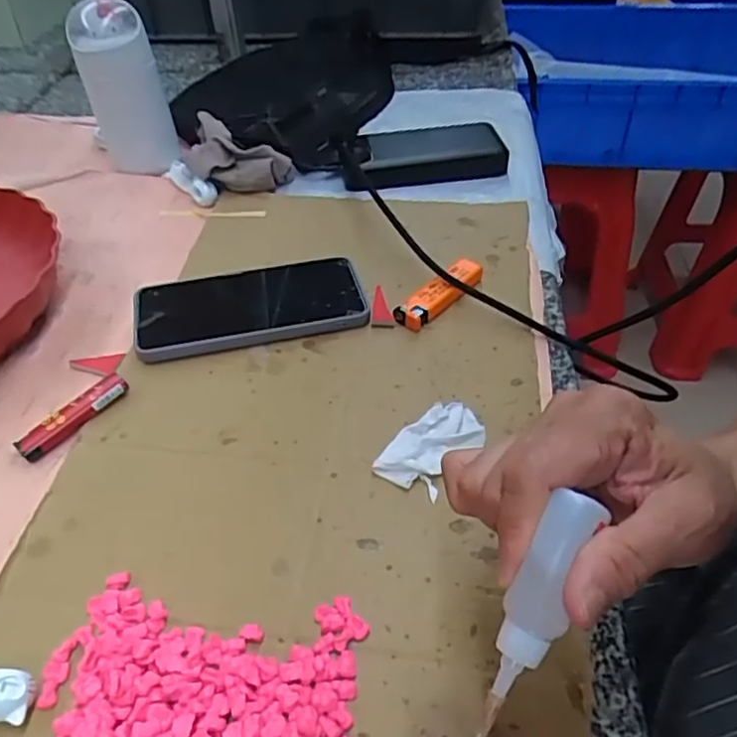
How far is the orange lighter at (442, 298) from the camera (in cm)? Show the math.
Edges: (400, 324), (477, 263)
Actual span across the view ≈ 7.2 cm
Span in the image = √((477 − 400)² + (324 − 263)²) = 98 px
Focal length ≈ 650 px
Distance = focal length × actual span ÷ span in the image = 650 × 7.2 ÷ 98 = 47.8 cm
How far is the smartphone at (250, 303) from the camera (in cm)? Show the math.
Edges: (134, 327), (362, 290)
Actual span across the view ≈ 16.8 cm
Span in the image = √((362 − 134)² + (327 − 290)²) = 231 px
Distance = focal length × actual span ÷ span in the image = 650 × 16.8 ÷ 231 = 47.3 cm
